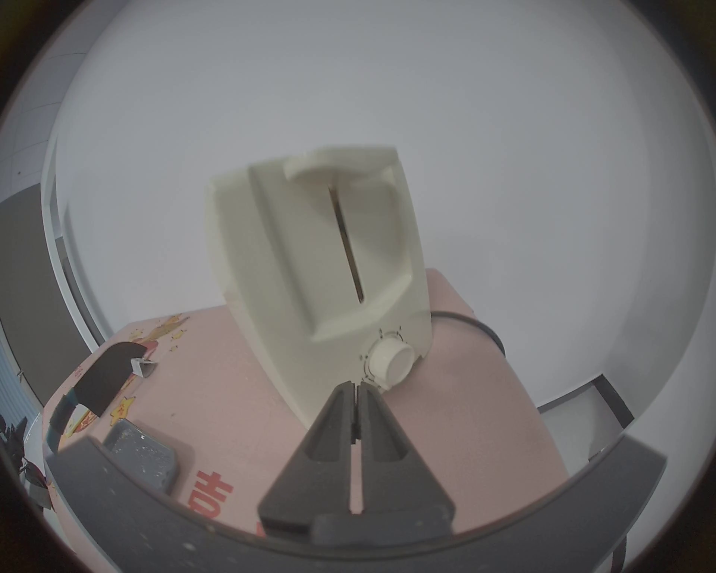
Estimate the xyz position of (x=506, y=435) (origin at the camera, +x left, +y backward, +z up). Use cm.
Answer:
(-9.0, -8.0, -9.2)

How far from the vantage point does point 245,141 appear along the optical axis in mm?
256

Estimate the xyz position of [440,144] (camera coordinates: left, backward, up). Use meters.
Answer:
(-0.132, -0.253, 0.225)

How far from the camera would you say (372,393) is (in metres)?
0.08

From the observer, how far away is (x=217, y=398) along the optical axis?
0.15m

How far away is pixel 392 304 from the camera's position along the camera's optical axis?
0.12m

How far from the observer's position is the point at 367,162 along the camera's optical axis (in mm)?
91

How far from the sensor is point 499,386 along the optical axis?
4.44 inches

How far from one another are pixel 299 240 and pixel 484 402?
154mm

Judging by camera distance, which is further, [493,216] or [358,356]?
[493,216]

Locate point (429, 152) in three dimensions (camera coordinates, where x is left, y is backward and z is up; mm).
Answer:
(-115, -261, 211)

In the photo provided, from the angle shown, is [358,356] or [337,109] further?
[337,109]

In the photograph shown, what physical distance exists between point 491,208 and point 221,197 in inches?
14.82

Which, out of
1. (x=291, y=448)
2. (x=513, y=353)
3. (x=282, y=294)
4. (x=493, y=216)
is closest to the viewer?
(x=282, y=294)

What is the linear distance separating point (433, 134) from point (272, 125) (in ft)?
0.86

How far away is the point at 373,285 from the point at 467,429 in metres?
0.11

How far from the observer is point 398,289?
124 mm

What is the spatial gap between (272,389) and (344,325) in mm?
119

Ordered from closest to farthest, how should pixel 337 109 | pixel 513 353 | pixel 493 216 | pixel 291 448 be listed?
pixel 291 448
pixel 337 109
pixel 493 216
pixel 513 353

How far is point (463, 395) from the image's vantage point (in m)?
0.12

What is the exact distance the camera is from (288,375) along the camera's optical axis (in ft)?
0.29

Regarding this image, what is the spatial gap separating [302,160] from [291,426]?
169 mm

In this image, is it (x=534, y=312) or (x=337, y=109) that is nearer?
(x=337, y=109)
